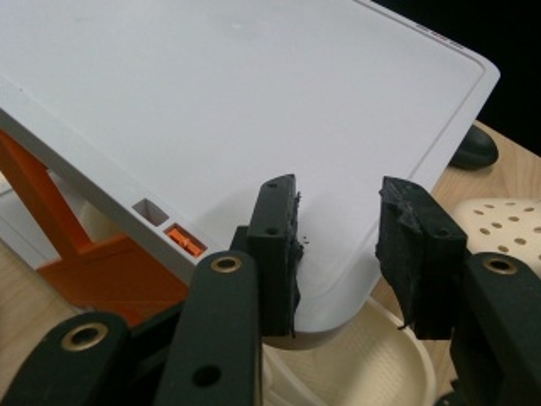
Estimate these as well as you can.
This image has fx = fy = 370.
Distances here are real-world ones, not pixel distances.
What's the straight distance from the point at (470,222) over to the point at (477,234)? Approx. 0.5 inches
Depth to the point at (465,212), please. Approx. 11.8 inches
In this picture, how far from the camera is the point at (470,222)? Approx. 11.4 inches
